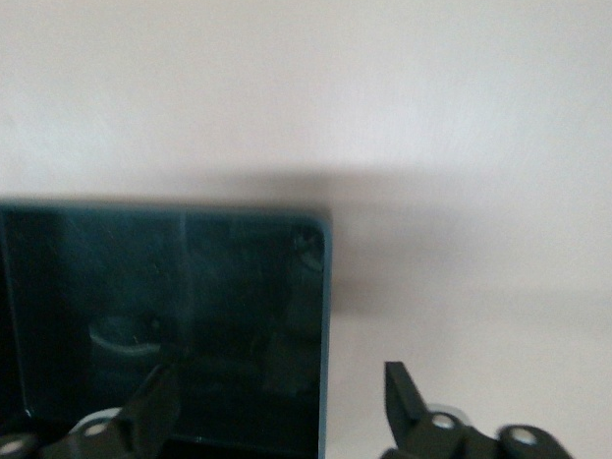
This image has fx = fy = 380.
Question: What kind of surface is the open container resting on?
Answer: It is resting on a smooth, pale surface.

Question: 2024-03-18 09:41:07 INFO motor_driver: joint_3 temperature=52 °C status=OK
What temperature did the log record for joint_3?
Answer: The log recorded 52 °C for joint_3.

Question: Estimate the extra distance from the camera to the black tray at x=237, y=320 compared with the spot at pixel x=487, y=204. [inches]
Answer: Around 1.9 in

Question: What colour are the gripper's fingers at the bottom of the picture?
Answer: Black

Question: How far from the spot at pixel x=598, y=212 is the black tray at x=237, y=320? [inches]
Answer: Around 11.2 in

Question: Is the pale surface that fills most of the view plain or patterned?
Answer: Plain

